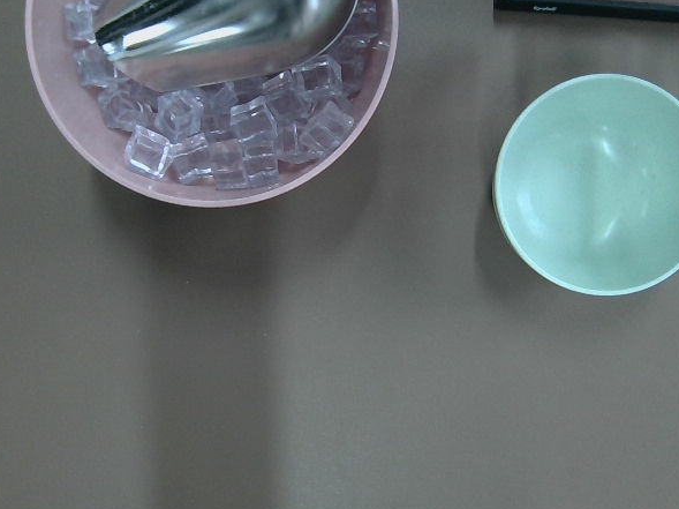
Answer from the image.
**Question:** camera to pixel <446, 72> distance pls
Report lengths in inches. Answer in JSON.
**Answer:** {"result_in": 15.2}

**Question:** Does pixel <464, 247> fall at a range of less than 28 inches from the camera? Answer in JSON.
**Answer:** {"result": true}

**Question:** If I'm looking through this camera, how far away is pixel <465, 139>, in inches? Answer in JSON.
**Answer:** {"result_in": 15.2}

**Question:** Pixel <464, 247> and pixel <612, 155>: distance, in inches? Answer in JSON.
**Answer:** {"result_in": 4.8}

